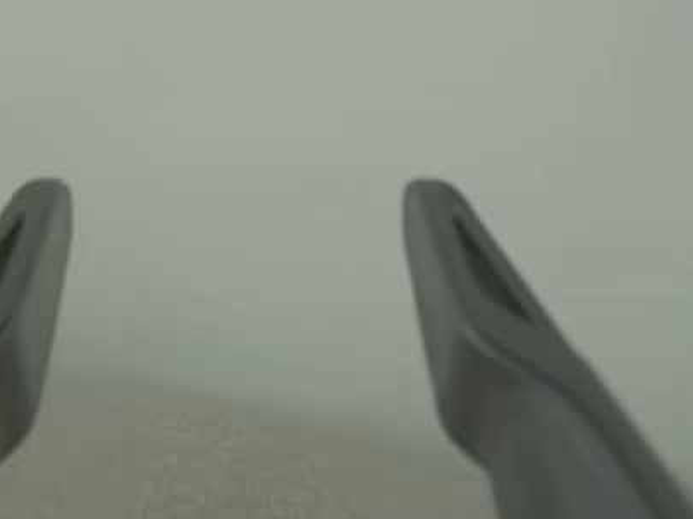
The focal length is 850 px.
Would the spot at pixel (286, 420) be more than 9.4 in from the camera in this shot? Yes
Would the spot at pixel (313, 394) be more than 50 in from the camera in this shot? No
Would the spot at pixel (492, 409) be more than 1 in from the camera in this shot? Yes
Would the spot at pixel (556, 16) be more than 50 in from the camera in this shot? No
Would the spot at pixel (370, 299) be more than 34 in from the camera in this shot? No
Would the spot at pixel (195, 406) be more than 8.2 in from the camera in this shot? Yes
